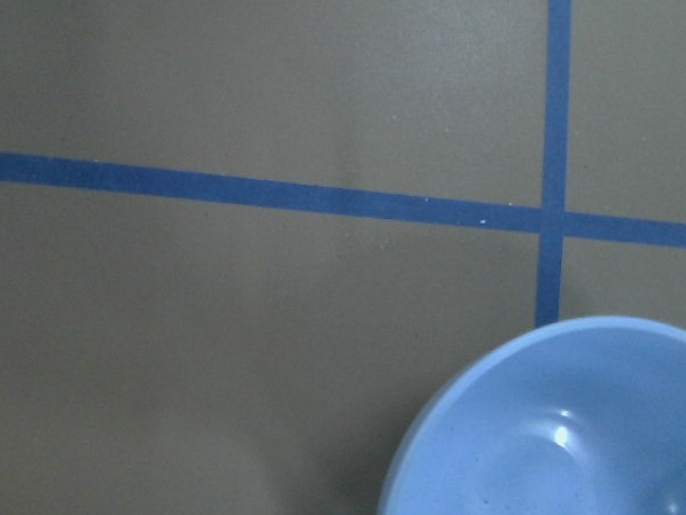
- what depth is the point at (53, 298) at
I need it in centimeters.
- 18.2 centimeters
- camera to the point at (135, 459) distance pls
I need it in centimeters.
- 18.4 centimeters
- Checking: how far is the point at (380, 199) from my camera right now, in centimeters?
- 20.1 centimeters
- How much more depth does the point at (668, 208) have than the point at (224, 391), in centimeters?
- 3.0 centimeters
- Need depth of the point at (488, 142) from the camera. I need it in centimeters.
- 20.8 centimeters
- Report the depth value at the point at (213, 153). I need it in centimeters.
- 19.2 centimeters
